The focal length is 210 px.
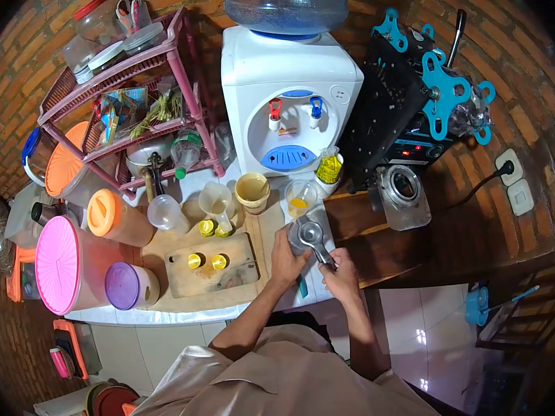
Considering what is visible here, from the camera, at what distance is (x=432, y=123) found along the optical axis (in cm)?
31.5

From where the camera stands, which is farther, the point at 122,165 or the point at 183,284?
the point at 122,165

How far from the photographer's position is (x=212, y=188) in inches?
25.62

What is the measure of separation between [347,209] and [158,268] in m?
0.651

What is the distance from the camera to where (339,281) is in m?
0.402

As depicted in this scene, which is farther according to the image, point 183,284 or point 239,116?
point 183,284

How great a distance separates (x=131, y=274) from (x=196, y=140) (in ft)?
1.429

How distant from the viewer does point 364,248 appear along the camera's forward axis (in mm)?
642

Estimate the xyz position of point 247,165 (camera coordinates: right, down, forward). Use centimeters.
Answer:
(-8.8, -12.6, 62.3)

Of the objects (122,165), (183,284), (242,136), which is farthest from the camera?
(122,165)

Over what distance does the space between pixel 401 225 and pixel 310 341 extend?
389mm

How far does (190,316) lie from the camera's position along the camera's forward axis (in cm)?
55.3

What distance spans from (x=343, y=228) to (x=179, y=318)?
1.976ft

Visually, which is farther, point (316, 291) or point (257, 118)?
point (316, 291)

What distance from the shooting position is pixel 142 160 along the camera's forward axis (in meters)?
0.580

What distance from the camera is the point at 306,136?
0.609m

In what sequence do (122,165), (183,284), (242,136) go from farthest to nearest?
1. (122,165)
2. (183,284)
3. (242,136)

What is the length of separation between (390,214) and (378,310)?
43.86 inches

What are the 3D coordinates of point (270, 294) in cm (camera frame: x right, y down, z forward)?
(-1.4, 19.5, 45.0)

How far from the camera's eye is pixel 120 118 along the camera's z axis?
1.459ft

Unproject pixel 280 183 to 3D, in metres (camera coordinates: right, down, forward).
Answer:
(0.009, -0.085, 0.726)

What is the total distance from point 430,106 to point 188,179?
749 mm

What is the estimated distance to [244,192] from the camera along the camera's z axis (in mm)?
585
